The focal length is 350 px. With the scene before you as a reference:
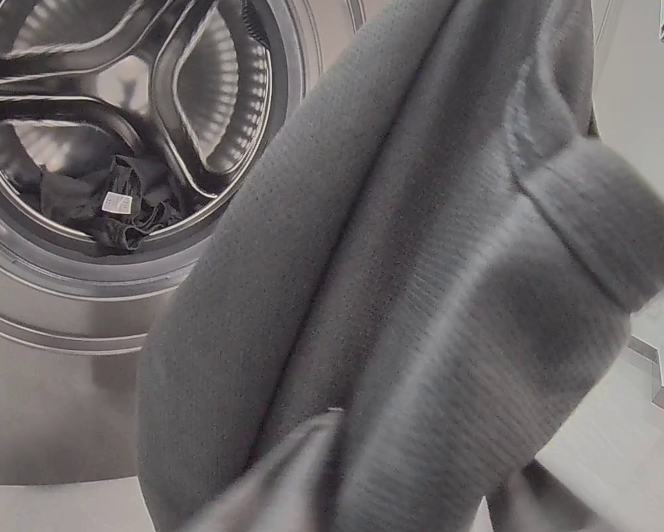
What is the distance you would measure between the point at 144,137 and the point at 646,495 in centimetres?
134.5

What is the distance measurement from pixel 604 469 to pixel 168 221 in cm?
109.5

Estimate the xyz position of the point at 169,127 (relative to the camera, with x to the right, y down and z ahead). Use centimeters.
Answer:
(-26.5, -21.3, 51.1)

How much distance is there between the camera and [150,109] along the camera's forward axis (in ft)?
1.58

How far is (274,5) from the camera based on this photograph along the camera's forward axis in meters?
0.25

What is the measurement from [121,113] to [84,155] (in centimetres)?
8.7

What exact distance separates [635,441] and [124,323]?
137.5cm

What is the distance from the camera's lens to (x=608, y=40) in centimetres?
160.6

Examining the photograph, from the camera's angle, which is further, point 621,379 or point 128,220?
point 621,379

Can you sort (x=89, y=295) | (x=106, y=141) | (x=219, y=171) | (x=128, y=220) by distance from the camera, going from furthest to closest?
(x=219, y=171)
(x=106, y=141)
(x=128, y=220)
(x=89, y=295)

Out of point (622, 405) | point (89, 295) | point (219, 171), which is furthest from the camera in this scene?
point (622, 405)

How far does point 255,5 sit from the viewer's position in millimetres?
265

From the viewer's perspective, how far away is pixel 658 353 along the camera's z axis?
1.61 meters

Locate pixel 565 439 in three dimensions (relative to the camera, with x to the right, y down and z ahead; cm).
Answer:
(61.6, 49.8, 76.3)

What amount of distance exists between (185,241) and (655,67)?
2.92 m

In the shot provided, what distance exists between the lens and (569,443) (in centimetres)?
74.6

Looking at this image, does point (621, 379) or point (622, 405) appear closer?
point (622, 405)

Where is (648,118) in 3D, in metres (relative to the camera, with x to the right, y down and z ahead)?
(2.107, -0.982, 1.583)

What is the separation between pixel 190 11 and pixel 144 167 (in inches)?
10.71

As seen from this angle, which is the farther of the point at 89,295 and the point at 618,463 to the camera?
the point at 618,463

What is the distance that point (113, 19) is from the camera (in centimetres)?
38.5

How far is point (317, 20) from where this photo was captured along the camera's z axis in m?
0.28

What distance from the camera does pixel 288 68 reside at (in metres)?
0.29
